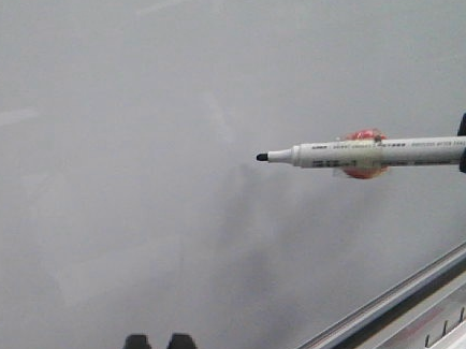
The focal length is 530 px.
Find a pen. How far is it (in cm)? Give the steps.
Location: (376, 153)
Opposite edges: (362, 140), (363, 168)
Span in pixels = √((363 − 362)² + (168 − 140)²) = 28 px
Real span ≈ 1.5 cm
Depth = focal length × real span ÷ span in pixels = 530 × 1.5 ÷ 28 = 28.4 cm
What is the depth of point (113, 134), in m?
0.266
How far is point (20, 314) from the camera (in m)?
0.263
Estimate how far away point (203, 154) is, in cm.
30.7
